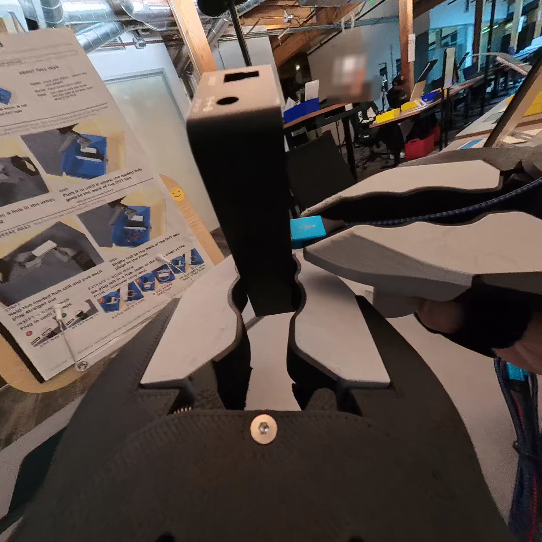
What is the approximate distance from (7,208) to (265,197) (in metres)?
0.428

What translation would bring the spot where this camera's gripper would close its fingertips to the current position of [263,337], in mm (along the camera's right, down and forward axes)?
(-14, 142, 310)

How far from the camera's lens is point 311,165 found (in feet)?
3.304

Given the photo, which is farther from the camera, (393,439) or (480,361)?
(480,361)

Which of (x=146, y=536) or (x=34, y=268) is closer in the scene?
(x=146, y=536)

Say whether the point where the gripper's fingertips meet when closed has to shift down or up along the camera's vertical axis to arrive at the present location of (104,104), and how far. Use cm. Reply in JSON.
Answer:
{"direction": "up", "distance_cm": 25.2}

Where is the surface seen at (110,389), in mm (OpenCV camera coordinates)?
(-43, 32, 61)

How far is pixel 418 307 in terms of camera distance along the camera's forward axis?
10.5 cm

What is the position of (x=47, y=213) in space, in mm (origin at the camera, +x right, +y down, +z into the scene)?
(-320, -82, 325)

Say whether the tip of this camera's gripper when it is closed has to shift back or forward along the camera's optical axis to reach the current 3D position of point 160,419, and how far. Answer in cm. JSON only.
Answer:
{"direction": "back", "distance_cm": 9.2}

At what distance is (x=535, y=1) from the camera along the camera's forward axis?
13.403ft

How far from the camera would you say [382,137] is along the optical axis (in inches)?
155.38

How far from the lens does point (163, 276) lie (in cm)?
38.9

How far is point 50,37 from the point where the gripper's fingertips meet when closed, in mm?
496

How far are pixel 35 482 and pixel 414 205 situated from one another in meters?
0.597

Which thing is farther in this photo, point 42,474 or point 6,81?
point 42,474

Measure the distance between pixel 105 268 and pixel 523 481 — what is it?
0.515m

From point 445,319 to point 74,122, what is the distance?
0.506 meters

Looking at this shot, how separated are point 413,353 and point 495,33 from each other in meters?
7.541

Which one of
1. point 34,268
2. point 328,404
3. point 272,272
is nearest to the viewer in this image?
point 328,404

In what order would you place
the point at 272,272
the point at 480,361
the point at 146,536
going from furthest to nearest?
the point at 480,361, the point at 272,272, the point at 146,536

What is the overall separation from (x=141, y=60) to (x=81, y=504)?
458.8 cm

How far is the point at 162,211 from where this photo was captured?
0.396m

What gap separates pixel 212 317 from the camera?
83 millimetres

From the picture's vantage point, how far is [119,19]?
2.441 metres

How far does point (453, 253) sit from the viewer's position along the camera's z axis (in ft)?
0.249

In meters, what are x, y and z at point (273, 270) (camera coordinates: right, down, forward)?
(0.001, 0.000, 0.098)
